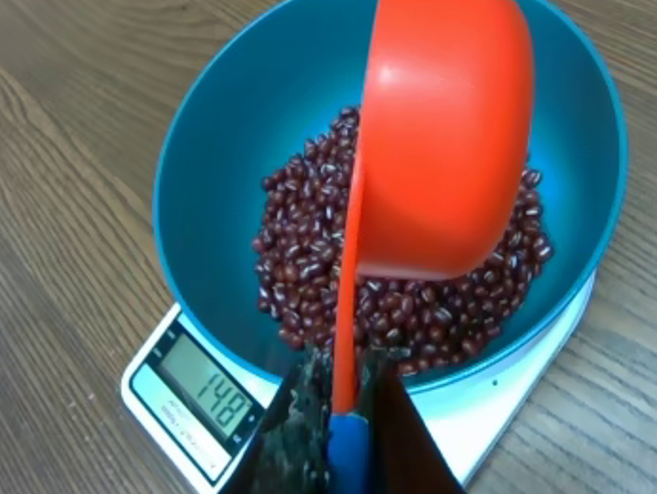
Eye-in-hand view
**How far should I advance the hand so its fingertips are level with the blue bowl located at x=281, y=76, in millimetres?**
194

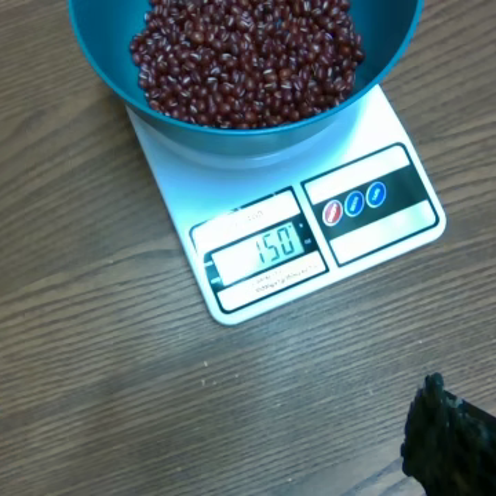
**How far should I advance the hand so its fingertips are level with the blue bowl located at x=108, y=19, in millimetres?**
202

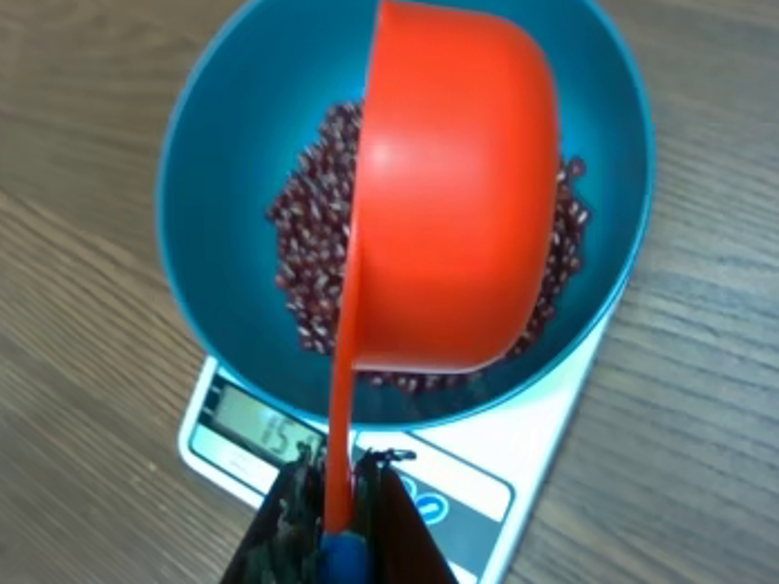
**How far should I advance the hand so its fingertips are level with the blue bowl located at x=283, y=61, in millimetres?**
217

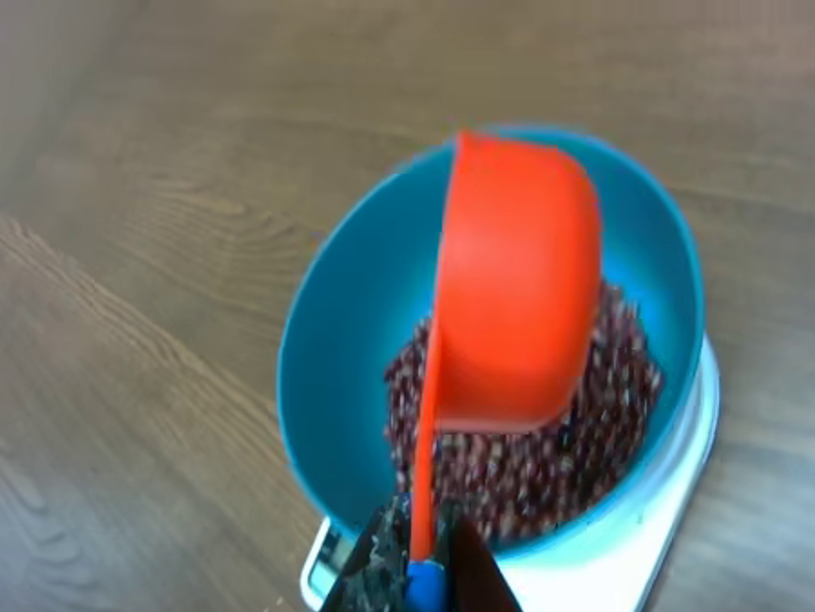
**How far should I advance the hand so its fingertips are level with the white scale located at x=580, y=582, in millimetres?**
99

